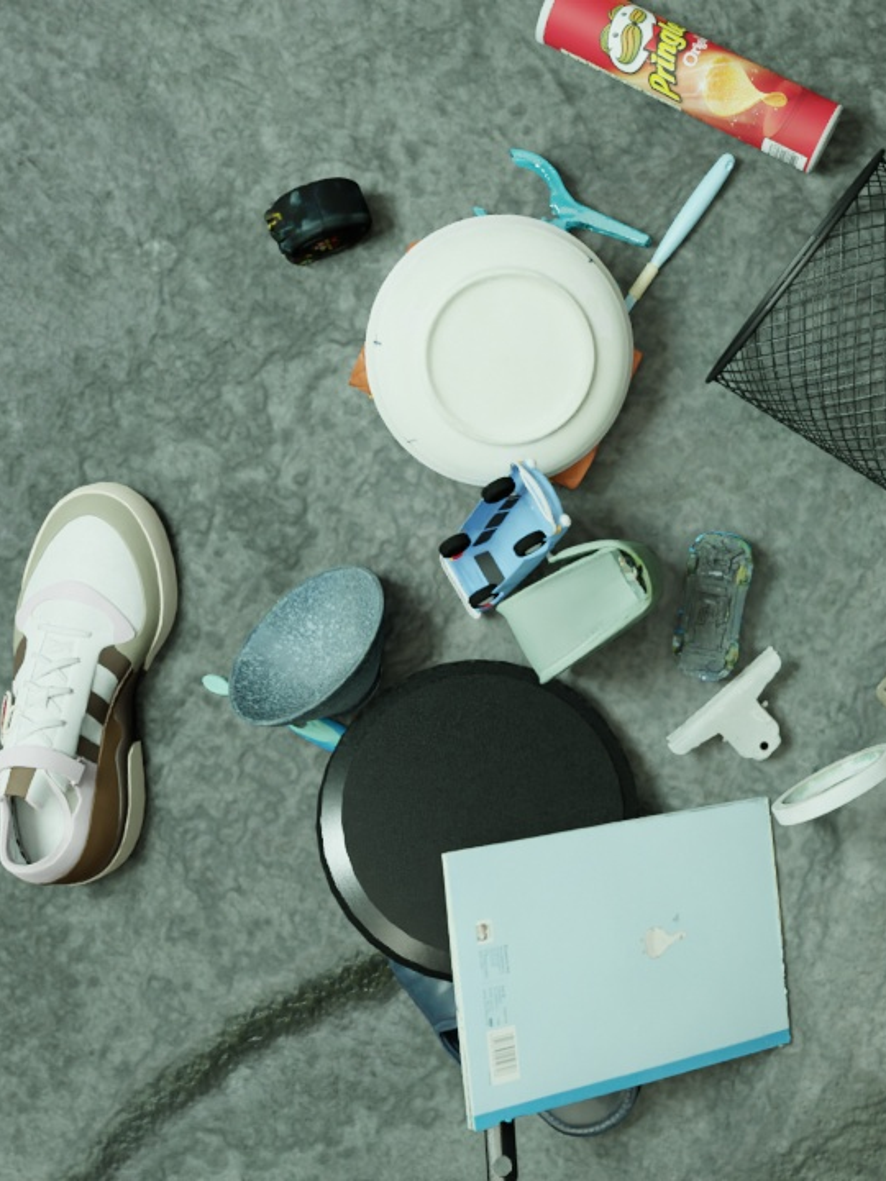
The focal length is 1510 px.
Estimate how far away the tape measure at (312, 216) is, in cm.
106.5
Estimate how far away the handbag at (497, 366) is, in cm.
104.7
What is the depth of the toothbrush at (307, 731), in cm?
110.3
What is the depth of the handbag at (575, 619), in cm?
103.1
